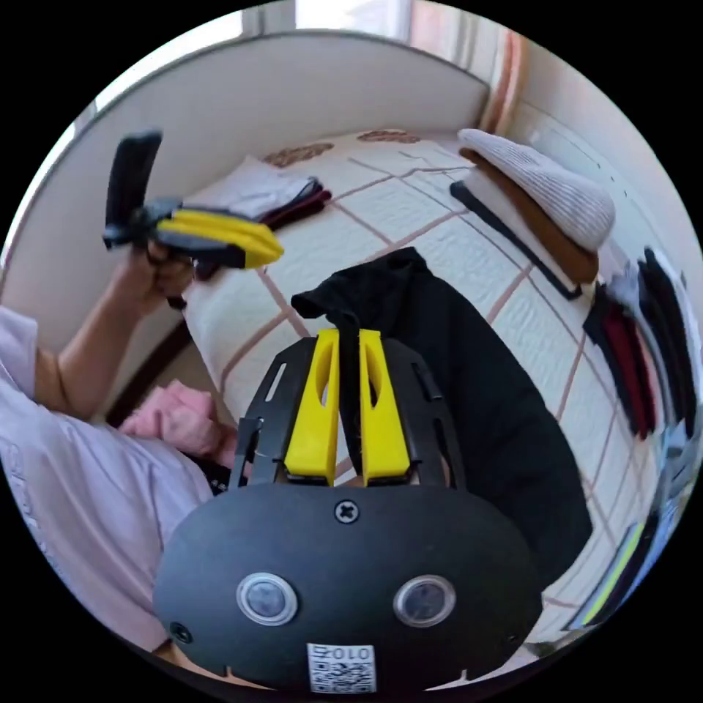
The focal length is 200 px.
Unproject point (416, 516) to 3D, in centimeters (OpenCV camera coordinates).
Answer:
(1.8, 4.2, 4.4)

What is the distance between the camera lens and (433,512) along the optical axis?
0.04 m

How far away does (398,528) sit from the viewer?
4.2cm

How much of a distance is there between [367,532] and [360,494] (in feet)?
0.04

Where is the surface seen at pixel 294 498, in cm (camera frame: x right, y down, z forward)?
(-1.5, 3.9, 4.8)

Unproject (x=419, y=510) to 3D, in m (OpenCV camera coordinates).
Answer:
(0.019, 0.041, 0.045)

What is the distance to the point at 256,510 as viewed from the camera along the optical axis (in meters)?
0.04

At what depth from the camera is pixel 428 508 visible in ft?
0.15

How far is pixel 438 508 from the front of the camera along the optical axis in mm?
45

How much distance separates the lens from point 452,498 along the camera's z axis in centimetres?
4.7

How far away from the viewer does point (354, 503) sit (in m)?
0.05

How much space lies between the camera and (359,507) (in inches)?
1.82

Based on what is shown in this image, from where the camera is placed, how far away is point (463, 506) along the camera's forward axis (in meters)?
0.04

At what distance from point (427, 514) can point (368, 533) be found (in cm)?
1.7
